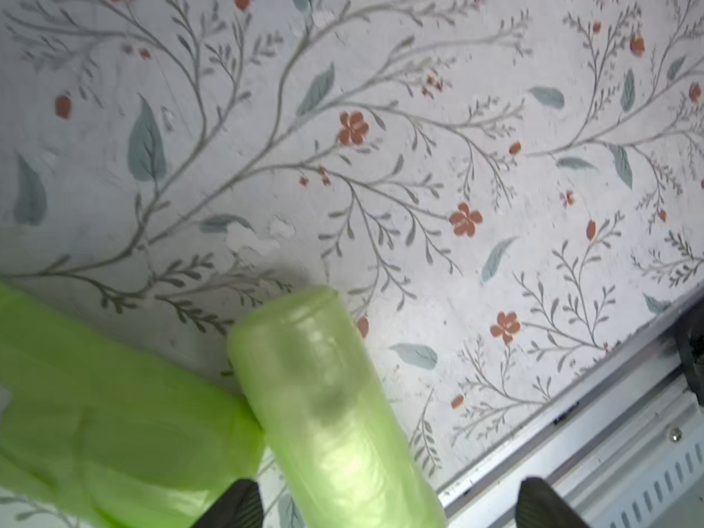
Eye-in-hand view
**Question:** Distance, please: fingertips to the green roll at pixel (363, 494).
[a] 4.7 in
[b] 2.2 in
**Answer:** b

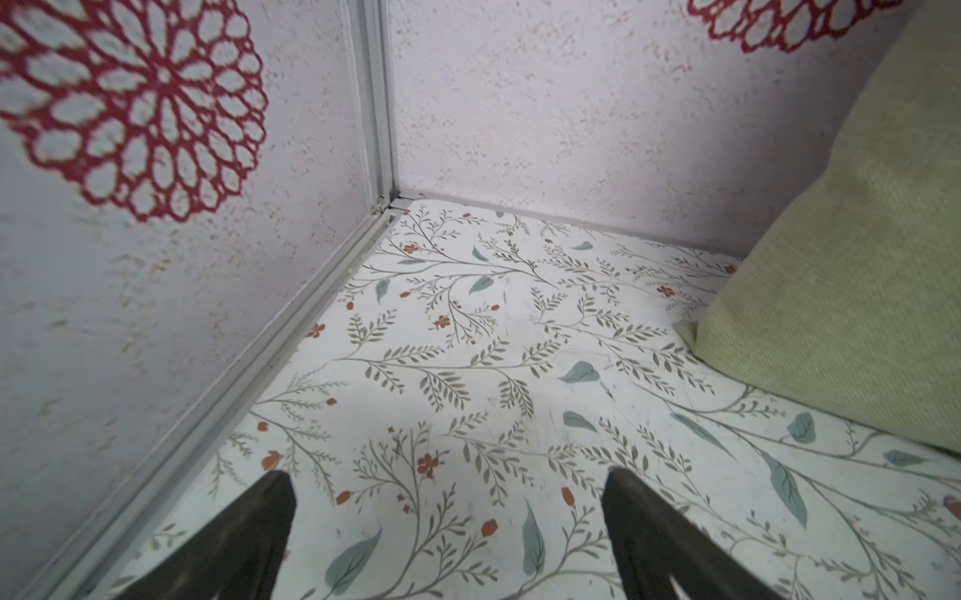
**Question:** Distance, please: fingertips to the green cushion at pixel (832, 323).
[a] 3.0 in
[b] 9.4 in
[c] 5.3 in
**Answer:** b

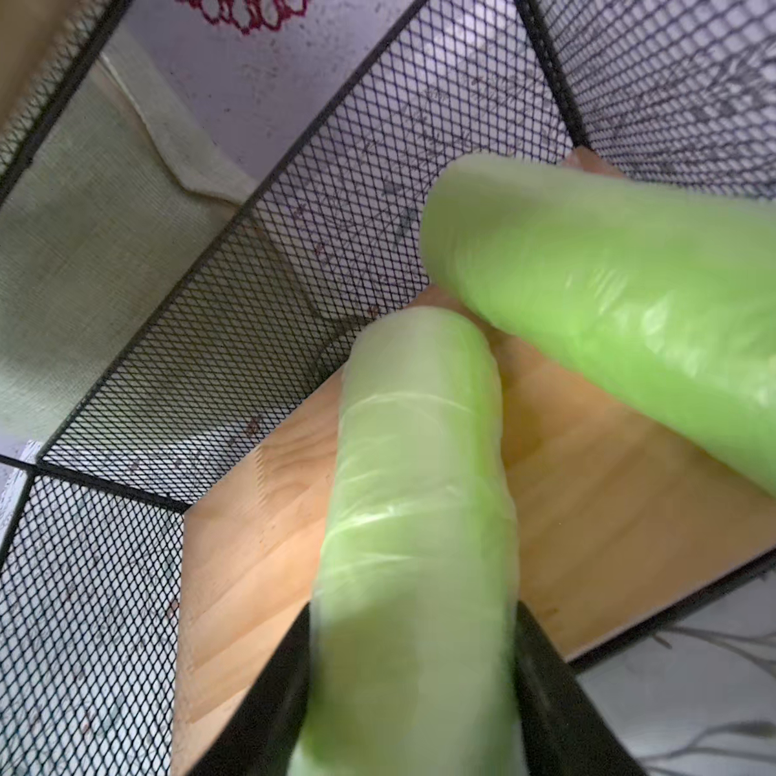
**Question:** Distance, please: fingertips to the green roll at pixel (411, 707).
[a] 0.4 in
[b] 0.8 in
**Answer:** b

